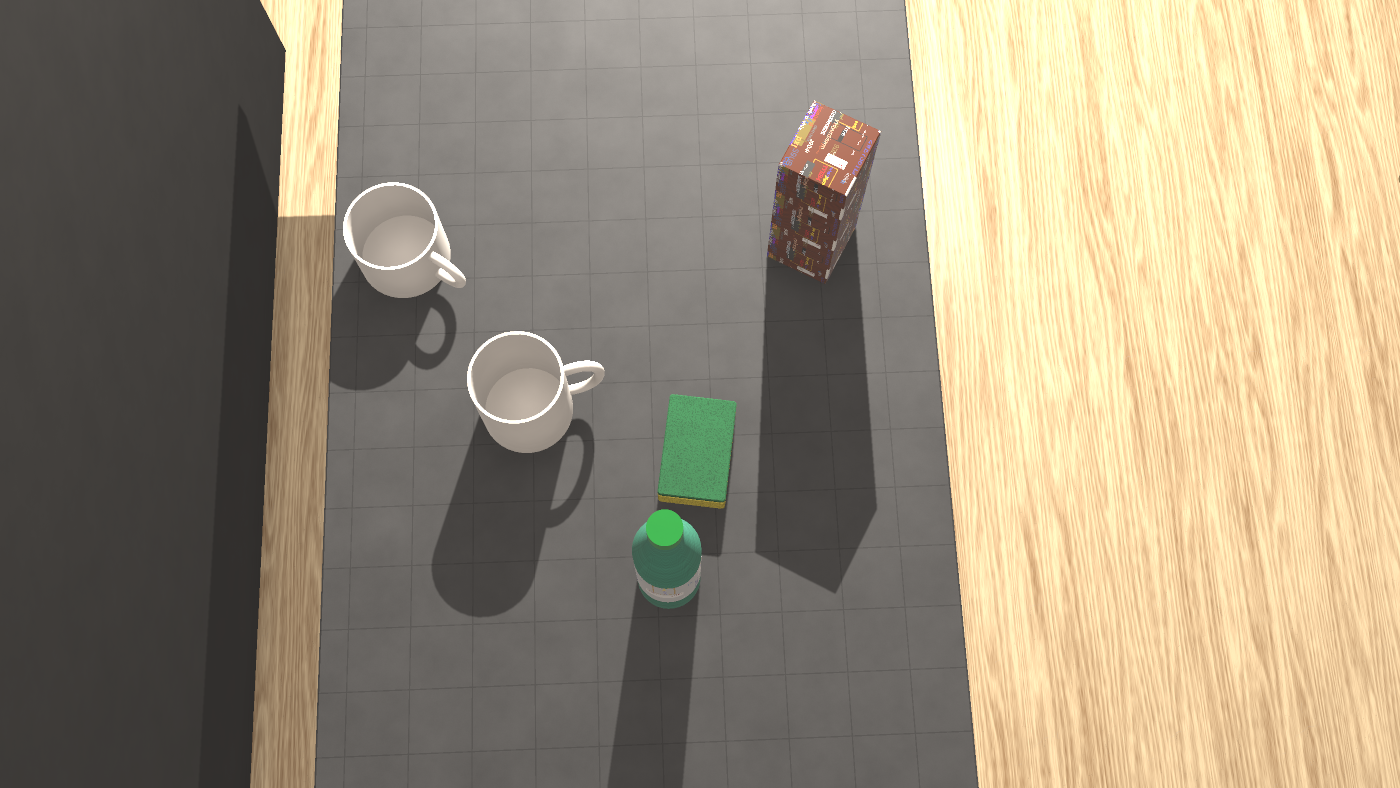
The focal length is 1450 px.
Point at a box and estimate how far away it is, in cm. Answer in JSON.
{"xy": [820, 190], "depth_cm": 128.3}
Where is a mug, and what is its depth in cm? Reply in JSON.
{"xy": [398, 239], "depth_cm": 147.8}
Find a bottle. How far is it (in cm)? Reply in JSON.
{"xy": [667, 560], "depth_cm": 120.9}
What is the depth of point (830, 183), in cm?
127.2
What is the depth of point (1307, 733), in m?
1.98
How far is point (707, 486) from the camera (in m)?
1.37
